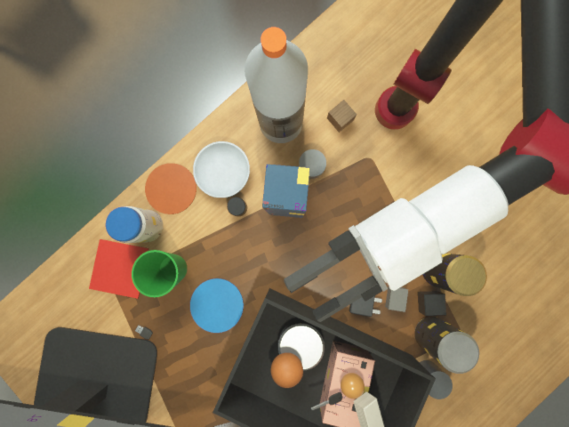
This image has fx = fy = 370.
Between the spot at pixel x=461, y=366 and the cup at x=157, y=272, which is further from where the shot was taken? -> the cup at x=157, y=272
So how far away from us is the spot at pixel x=229, y=154 in this picture, in centimetres? -> 73.7 cm
Can you estimate how far the ball at x=286, y=370 is from the charger at x=364, y=307, in centimetres? -> 18.8 cm
I'm checking: the spot at pixel x=76, y=385 further than 130 cm from the camera? -> no
What distance separates the spot at pixel x=422, y=359 from the spot at pixel x=434, y=355, in centimetres? -> 10.6 cm
Tell me how far into the scene the block at x=396, y=299 sits, measured from the camera. Measure in centimetres. -> 69.2 cm
